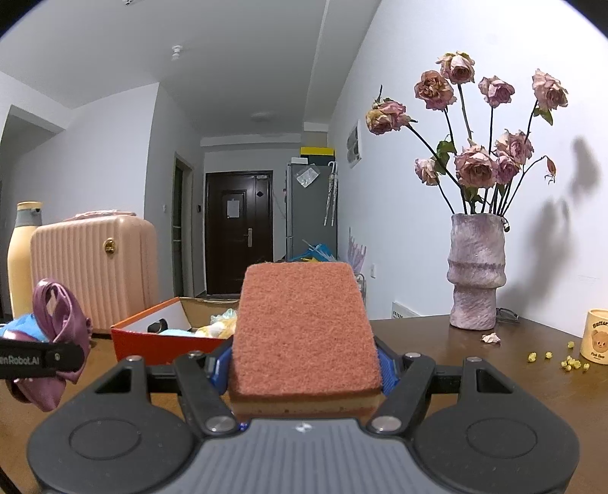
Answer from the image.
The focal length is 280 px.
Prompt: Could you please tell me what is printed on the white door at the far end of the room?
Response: The door at the far end is actually dark brown, with a pale sheet of paper on it.

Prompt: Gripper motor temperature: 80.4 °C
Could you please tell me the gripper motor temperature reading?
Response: 80.4 °C

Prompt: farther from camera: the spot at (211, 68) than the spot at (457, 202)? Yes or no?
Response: yes

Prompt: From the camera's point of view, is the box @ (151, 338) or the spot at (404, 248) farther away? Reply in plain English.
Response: The farther one is the spot at (404, 248).

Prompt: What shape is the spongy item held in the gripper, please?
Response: It is a roughly rectangular block with rounded corners.

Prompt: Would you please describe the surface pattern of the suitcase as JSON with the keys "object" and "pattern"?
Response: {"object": "suitcase", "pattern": "vertical ridges"}

